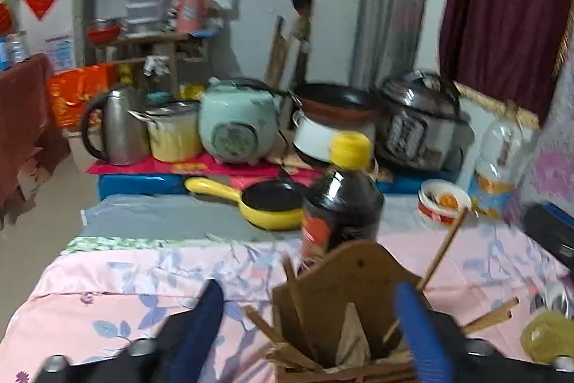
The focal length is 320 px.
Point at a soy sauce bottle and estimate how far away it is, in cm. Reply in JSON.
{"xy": [343, 204], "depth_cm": 27.4}
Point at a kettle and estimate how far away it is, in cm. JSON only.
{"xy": [124, 137], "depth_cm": 77.3}
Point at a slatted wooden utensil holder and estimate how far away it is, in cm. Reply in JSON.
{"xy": [361, 272], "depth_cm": 26.4}
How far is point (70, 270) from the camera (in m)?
0.414
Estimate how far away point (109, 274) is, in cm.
42.6
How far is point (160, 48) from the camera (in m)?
1.626
